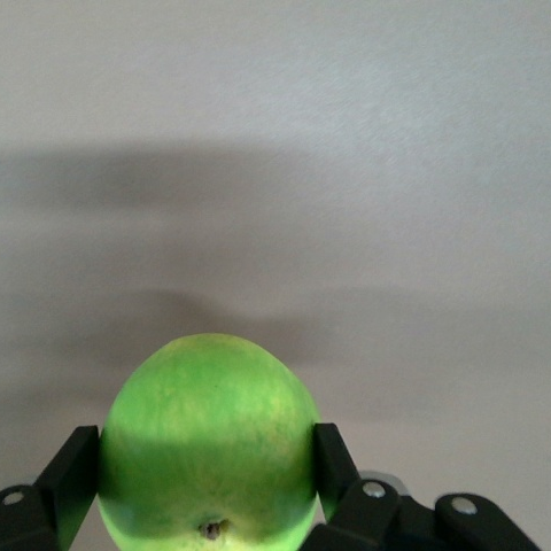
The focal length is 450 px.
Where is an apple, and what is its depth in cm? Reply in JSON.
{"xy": [206, 436], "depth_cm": 13.1}
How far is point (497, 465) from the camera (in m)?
0.265
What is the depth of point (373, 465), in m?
0.268
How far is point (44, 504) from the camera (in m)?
0.107
